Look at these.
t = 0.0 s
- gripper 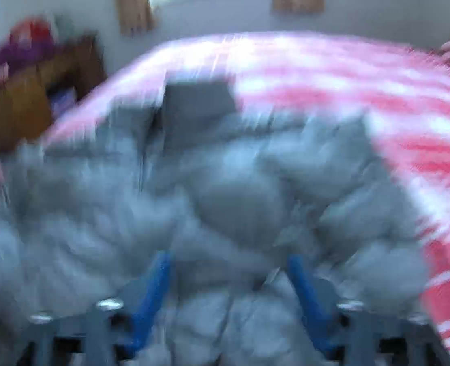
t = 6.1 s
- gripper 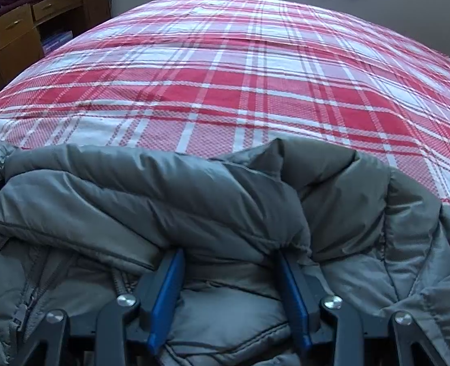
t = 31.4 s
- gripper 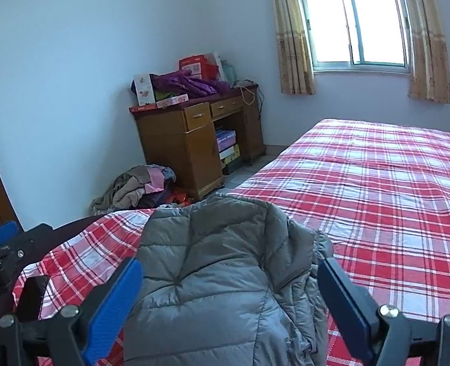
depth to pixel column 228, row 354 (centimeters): 23.3
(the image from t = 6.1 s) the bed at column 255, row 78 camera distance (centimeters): 23.4
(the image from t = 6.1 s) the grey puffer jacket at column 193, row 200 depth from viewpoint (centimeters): 10.8
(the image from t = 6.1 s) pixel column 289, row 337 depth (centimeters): 8.4
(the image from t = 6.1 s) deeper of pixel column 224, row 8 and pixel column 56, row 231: pixel column 224, row 8
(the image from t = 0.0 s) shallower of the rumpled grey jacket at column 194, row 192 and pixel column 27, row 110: rumpled grey jacket at column 194, row 192
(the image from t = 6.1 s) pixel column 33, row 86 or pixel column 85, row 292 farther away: pixel column 33, row 86
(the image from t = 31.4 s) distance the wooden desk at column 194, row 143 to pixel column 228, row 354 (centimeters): 162.8
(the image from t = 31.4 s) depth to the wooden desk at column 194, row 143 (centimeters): 177.4
